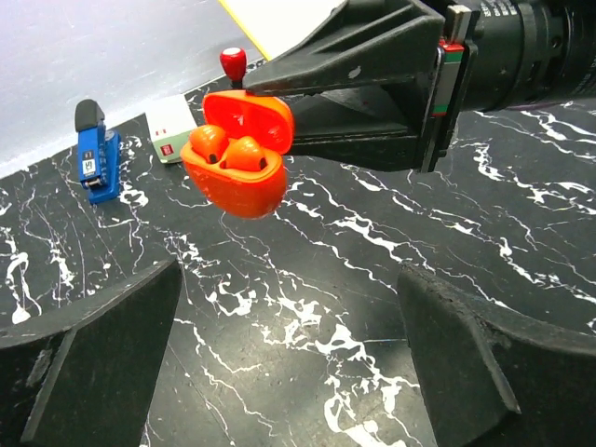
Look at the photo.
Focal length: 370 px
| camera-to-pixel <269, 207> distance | 15 cm |
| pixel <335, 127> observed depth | 17 cm |
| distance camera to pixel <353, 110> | 18 cm |
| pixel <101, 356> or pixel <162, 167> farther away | pixel <162, 167> |
